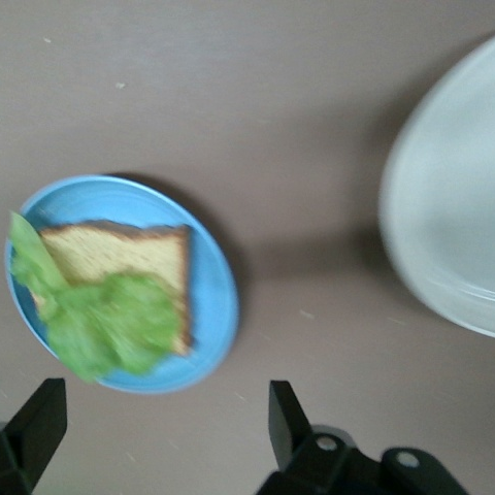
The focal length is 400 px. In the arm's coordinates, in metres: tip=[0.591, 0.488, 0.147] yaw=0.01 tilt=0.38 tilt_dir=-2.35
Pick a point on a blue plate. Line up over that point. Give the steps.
Blue plate: pixel (74, 200)
Where the gripper would land: (230, 268)
Gap right in the picture: about -0.114 m
Gap up in the picture: about 0.043 m
Picture right, in the arm's axes = (cos(yaw), sin(yaw)) = (cos(0.01), sin(0.01)) = (1.000, 0.010)
Picture up, in the arm's axes = (-sin(yaw), cos(yaw)) = (-0.010, 1.000)
Move = gap right * picture right + gap up * picture up = -0.114 * (1.000, 0.010) + 0.043 * (-0.010, 1.000) = (-0.114, 0.042) m
Target = tip + move = (0.591, 0.488) + (-0.114, 0.042) = (0.477, 0.530) m
Distance to move = sqrt((-0.114)^2 + 0.042^2) = 0.121 m
Lined up to begin with (within 0.02 m)? 0.121 >= 0.02, so no
